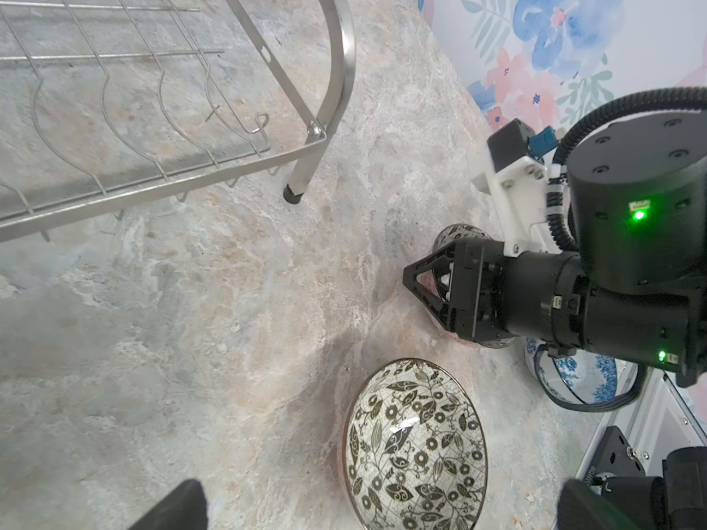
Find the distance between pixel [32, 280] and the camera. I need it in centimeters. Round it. 23 cm.
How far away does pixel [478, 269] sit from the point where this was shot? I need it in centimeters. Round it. 24 cm.
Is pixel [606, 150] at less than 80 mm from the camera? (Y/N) N.
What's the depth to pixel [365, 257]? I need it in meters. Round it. 0.35 m.
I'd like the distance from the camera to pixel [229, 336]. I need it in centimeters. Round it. 27 cm.
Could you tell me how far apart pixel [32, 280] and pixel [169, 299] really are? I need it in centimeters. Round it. 7 cm.
